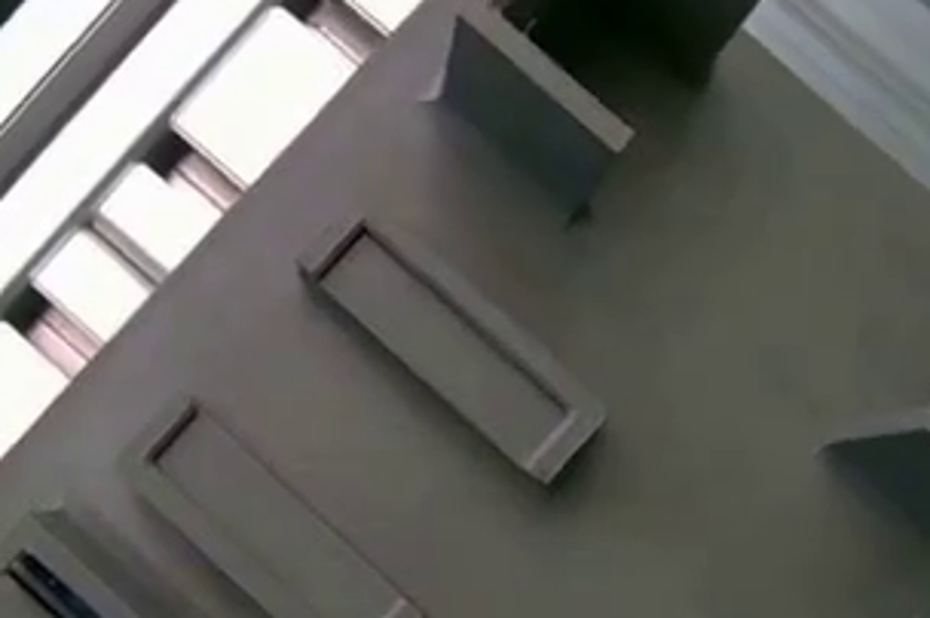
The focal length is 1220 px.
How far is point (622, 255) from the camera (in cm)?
21.8
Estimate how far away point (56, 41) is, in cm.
23.0
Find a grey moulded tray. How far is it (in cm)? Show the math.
Location: (402, 298)
Endpoints: (329, 234), (581, 448)
Apparent span = sqrt((581 - 329)**2 + (448 - 234)**2) = 331 px
Physical span ~ 5.6 cm
Depth = focal length * physical span / apparent span = 1220 * 5.6 / 331 = 20.6 cm
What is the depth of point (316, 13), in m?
0.232
